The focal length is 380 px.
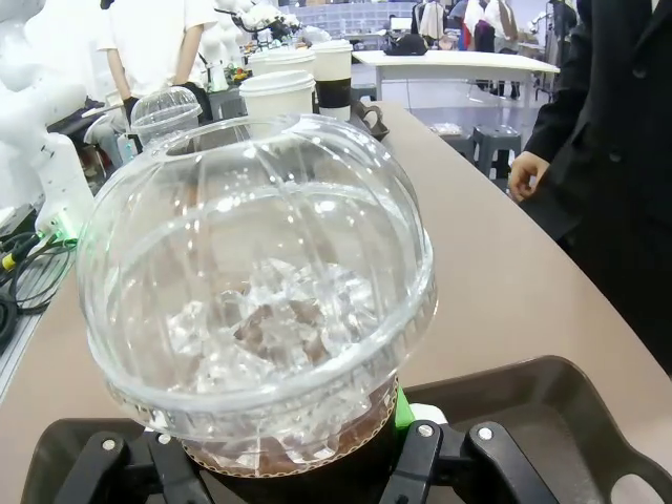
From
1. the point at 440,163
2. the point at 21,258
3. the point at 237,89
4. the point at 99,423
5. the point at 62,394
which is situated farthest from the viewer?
the point at 237,89

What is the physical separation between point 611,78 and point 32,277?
1.101 meters

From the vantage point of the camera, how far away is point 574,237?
42.5 centimetres

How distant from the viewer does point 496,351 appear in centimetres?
26.9

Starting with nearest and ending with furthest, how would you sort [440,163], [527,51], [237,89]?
[440,163] → [237,89] → [527,51]

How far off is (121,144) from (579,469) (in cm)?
351.5

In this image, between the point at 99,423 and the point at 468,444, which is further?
the point at 99,423

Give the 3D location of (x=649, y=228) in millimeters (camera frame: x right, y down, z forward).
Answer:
(353, -37, 324)

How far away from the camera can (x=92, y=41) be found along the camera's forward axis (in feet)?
6.048

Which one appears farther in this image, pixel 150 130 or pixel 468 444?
pixel 150 130

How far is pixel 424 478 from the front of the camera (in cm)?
7.8

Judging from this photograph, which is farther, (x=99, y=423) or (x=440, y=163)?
(x=440, y=163)

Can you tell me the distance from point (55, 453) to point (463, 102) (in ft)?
16.860

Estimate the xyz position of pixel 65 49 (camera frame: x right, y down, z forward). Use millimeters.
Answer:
(-1739, -1358, 1714)

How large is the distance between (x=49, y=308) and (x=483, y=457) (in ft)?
1.532

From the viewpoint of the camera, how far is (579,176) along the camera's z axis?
409mm

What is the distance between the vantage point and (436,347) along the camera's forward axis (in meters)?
0.282

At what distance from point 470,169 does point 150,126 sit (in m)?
0.446

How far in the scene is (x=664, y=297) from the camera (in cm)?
33.1

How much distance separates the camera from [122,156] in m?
2.991

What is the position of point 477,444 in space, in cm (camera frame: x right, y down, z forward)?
(3.7, 4.8, 8.7)

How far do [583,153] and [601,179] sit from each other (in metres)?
0.042

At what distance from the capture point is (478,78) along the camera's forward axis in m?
1.782
